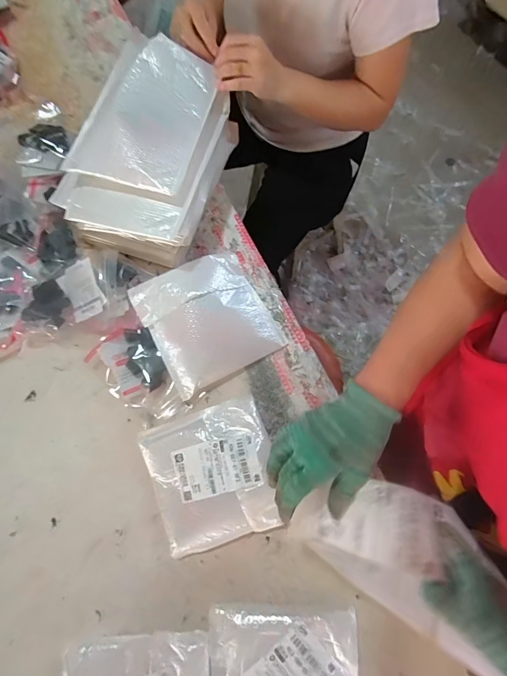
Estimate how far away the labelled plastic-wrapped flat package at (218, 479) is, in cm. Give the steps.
Endpoints: (196, 412), (234, 540)
True size ≈ 19.7 cm
Size in pixels = √((234 − 196)² + (540 − 412)²) = 134 px
Focal length ≈ 360 px
Distance = focal length × true size ÷ size in pixels = 360 × 19.7 ÷ 134 = 52.9 cm
